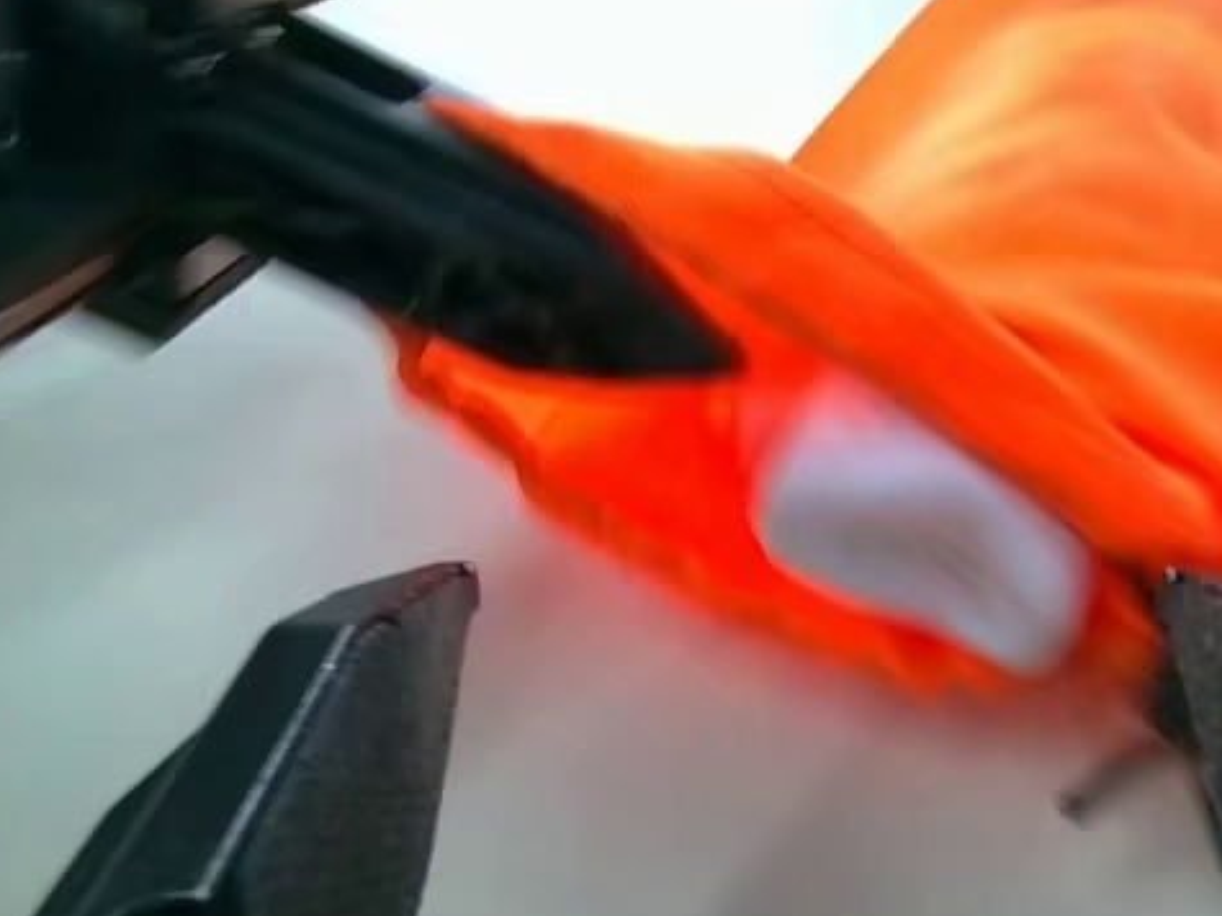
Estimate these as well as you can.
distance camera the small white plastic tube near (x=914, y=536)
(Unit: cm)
12.0 cm
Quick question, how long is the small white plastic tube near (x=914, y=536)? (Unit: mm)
44 mm
